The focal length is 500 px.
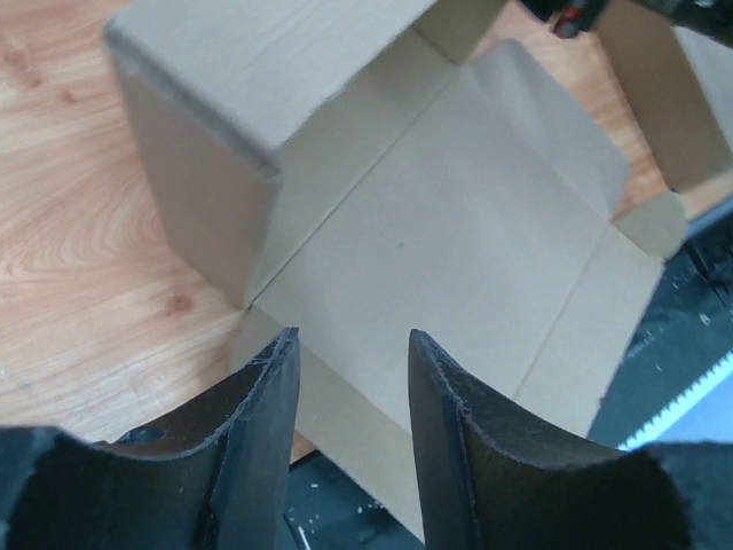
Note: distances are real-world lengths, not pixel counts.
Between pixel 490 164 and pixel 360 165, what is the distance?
0.111 meters

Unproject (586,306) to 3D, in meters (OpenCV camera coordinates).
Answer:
(0.176, 0.025, 0.397)

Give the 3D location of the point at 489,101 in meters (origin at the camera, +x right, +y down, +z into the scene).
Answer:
(0.101, -0.142, 0.407)

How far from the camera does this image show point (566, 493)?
0.045 meters

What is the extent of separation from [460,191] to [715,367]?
0.905ft

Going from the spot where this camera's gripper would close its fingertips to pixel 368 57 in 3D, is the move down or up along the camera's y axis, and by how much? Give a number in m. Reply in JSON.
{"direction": "up", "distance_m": 0.078}

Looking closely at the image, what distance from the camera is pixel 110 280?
0.924ft

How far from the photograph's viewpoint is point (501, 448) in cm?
6.7

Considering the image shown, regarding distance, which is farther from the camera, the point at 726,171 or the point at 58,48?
the point at 726,171

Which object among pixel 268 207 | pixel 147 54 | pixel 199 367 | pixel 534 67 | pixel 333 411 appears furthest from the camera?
pixel 534 67

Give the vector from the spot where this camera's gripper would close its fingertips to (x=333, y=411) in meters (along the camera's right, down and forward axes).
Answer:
(-0.017, 0.067, 0.162)

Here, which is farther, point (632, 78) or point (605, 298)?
point (632, 78)

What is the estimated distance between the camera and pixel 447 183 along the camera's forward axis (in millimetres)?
375

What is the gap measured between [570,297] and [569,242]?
1.82 inches

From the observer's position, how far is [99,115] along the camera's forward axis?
29.8 centimetres

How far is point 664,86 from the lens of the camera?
0.433 m

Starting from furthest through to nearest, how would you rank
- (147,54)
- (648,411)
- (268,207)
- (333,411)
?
(648,411), (333,411), (268,207), (147,54)

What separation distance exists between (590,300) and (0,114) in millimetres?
425

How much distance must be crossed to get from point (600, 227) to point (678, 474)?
0.431 metres

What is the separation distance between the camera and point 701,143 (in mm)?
423

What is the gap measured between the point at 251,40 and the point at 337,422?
23.8 centimetres

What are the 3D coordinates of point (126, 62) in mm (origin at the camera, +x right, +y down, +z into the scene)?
(-63, -56, 129)

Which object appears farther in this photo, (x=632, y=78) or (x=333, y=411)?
(x=632, y=78)

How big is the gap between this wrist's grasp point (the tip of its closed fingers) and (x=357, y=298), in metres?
0.183

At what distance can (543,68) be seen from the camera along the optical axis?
0.436 m

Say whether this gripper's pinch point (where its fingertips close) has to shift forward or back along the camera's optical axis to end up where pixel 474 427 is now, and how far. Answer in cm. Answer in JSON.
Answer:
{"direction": "back", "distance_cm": 7.1}

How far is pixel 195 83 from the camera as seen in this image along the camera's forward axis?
0.124 meters
